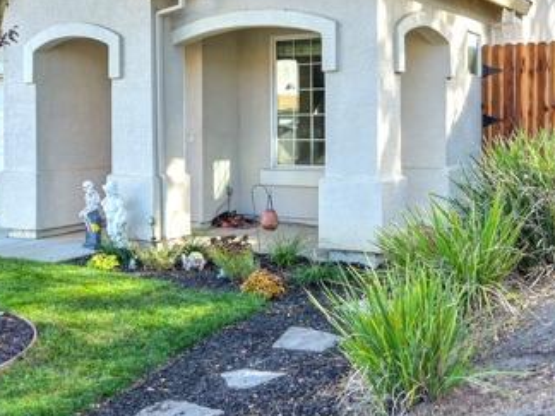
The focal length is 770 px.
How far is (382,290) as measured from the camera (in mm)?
4533

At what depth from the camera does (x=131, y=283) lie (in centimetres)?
794

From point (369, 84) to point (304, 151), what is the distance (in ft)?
8.50

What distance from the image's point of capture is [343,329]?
490cm

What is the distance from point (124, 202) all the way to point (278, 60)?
3132 mm

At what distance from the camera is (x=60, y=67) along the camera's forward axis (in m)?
10.4

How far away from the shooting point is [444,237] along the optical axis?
18.6ft

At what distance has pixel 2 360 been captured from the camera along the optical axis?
18.9ft

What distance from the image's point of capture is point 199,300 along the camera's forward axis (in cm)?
739

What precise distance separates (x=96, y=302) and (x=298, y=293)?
1979 millimetres

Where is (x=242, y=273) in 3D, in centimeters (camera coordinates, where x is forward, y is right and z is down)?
(816, -38, 66)

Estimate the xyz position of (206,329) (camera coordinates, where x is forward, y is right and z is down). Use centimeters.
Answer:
(663, -61, 100)

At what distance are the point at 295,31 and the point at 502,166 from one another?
14.4 feet

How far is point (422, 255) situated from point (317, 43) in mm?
5507

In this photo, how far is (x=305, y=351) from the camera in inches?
237

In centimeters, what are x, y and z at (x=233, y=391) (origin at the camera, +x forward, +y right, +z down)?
(536, -30, 122)

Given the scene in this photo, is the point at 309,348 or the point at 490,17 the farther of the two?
the point at 490,17

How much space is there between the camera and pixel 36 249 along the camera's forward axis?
9653 millimetres

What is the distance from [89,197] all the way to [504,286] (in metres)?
5.71
